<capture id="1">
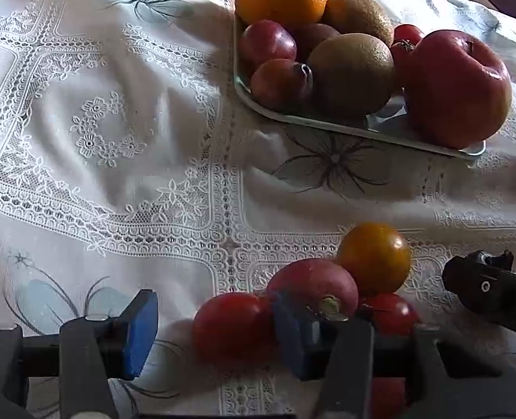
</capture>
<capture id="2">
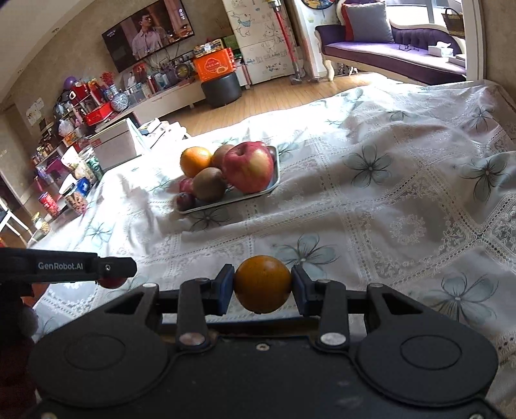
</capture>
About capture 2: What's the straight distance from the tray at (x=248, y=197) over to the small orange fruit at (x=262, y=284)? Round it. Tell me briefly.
Estimated: 26 centimetres.
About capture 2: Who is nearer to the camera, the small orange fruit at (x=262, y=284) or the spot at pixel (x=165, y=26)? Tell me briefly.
I'd say the small orange fruit at (x=262, y=284).
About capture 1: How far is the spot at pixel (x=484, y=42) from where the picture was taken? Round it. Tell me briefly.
About 55 centimetres from the camera.
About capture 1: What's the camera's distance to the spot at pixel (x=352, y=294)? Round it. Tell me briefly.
18 centimetres.
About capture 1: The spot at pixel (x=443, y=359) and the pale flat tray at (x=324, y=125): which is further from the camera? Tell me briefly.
That would be the pale flat tray at (x=324, y=125).
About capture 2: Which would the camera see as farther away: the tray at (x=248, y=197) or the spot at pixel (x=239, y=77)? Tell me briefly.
The spot at pixel (x=239, y=77), it's more distant.
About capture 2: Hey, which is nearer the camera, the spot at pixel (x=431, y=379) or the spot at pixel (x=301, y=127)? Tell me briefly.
The spot at pixel (x=431, y=379) sits closer.
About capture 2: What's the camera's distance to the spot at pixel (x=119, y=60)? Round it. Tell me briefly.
I'd estimate 245 centimetres.
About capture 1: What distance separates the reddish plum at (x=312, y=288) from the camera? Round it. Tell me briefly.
Close to 17 centimetres.
